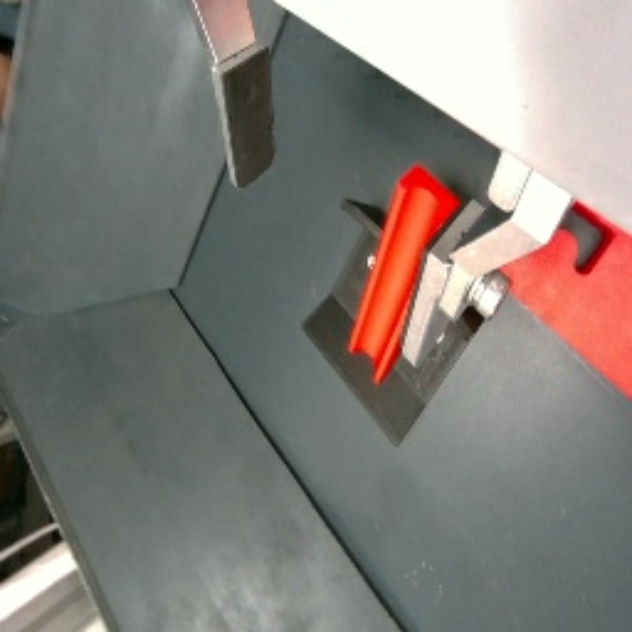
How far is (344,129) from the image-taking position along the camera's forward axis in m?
0.37

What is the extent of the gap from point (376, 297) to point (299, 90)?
0.615ft

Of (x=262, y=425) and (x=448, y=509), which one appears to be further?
(x=262, y=425)

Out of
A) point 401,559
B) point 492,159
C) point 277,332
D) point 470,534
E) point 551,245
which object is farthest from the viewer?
point 277,332

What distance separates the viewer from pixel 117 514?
40.6 centimetres

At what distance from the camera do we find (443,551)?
354 millimetres

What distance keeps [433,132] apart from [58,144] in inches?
15.13

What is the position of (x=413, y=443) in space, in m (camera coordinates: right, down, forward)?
(0.098, 0.089, 0.360)

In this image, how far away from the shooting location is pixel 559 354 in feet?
0.97

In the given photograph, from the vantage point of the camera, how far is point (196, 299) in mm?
487

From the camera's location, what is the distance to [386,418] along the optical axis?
13.21 inches

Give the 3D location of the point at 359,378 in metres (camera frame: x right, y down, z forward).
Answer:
(0.045, 0.043, 0.348)

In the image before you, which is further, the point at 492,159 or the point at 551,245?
the point at 492,159

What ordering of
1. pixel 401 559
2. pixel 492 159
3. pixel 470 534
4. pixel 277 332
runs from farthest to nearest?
pixel 277 332, pixel 401 559, pixel 470 534, pixel 492 159

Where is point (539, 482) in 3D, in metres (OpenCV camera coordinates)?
(0.187, 0.101, 0.309)

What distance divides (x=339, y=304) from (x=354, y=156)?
107 mm

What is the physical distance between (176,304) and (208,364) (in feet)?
0.26

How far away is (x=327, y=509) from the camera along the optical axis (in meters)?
0.41

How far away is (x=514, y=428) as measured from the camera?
315 mm

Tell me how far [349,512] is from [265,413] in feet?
0.41

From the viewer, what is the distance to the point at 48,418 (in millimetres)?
442

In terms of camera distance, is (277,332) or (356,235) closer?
(356,235)

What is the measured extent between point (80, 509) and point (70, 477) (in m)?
0.03
